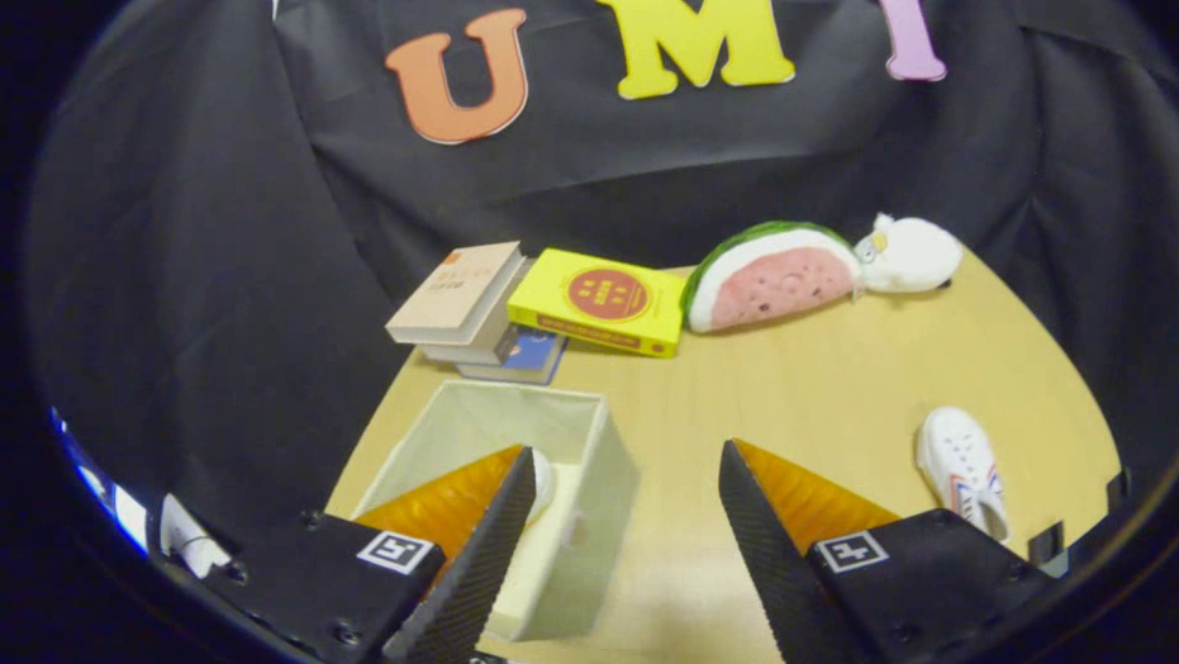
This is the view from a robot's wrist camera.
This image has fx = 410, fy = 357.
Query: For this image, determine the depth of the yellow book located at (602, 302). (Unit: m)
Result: 0.623 m
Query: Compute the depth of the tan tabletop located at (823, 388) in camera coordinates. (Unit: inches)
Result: 19.4 in
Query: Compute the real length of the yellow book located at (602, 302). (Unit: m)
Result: 0.261 m
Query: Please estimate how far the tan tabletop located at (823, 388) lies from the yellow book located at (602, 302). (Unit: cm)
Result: 35.6 cm
